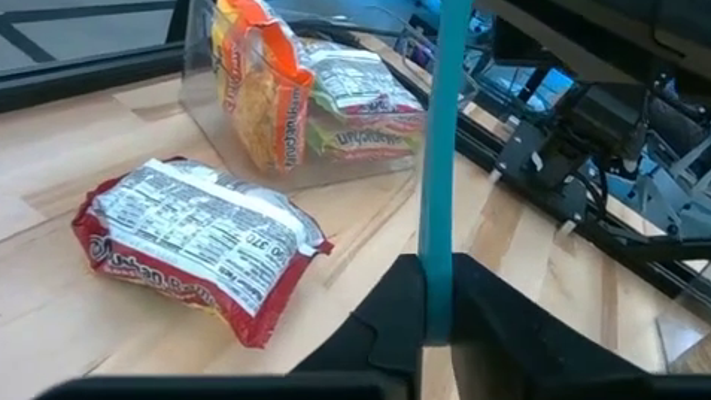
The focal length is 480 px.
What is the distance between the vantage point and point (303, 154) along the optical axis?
39.4cm

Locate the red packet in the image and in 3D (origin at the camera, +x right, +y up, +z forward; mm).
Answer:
(198, 248), at (-82, -25, 261)

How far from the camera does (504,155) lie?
1.941ft

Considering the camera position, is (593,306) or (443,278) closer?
(443,278)

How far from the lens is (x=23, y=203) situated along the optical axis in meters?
0.301

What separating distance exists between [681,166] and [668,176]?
0.096 meters

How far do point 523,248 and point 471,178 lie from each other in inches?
4.35

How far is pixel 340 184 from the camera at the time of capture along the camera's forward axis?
0.445 meters

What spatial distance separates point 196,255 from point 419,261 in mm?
187

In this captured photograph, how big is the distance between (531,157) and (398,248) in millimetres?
271

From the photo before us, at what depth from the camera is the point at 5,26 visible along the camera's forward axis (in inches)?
71.84

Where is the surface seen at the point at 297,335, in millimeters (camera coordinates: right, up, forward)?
(-36, -85, 308)

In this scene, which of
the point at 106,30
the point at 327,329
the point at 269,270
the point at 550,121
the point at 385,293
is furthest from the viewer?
the point at 106,30

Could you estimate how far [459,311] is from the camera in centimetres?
8.5

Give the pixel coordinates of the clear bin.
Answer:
(198,61)

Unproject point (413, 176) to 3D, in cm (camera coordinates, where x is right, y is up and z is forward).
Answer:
(6.2, 2.5, 51.0)

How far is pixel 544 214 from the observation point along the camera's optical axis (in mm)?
573

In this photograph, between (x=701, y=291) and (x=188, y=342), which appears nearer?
(x=188, y=342)

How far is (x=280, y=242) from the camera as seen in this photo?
0.914 feet
